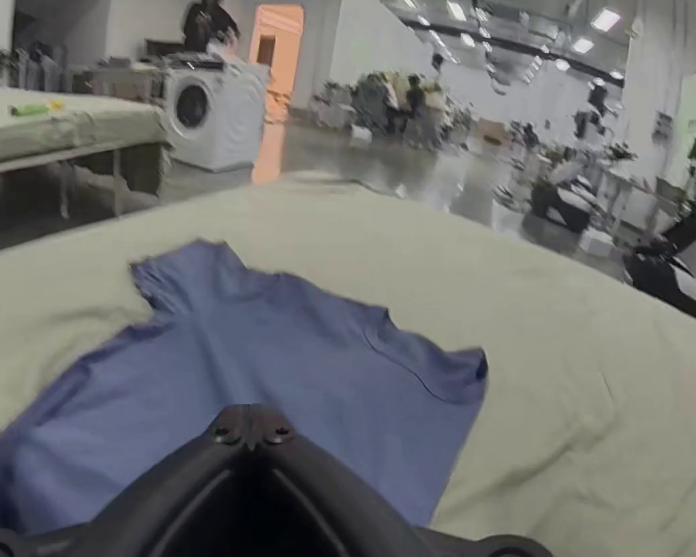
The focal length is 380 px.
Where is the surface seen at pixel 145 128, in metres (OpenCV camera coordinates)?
(-0.835, -0.637, 1.353)

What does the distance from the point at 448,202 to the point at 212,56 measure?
246.7 centimetres

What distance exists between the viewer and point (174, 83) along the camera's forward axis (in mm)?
2374

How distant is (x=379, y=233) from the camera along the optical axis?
0.845m

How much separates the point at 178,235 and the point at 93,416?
40.6 centimetres

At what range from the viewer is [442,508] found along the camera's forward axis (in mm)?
281

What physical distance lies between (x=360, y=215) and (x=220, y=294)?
1.725 ft

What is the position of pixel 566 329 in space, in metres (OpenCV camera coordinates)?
(0.410, 0.099, 0.643)

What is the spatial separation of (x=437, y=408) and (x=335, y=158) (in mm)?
4197

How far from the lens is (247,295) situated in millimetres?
485

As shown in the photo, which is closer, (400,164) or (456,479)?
(456,479)

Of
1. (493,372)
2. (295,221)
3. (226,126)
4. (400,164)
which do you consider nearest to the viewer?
(493,372)

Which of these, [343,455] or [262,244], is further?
[262,244]

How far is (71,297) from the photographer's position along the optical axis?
366mm

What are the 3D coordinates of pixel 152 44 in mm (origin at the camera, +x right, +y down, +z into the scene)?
(-3511, -4483, 5576)

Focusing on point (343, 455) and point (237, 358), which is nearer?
point (343, 455)

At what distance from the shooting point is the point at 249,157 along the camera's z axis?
2915 millimetres

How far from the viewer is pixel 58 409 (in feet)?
0.802

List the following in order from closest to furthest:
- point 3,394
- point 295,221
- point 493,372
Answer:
point 3,394 → point 493,372 → point 295,221

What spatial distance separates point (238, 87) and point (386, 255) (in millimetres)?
2292

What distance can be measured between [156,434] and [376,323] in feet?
1.024

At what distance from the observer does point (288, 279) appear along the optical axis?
1.750ft

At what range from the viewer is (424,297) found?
616mm
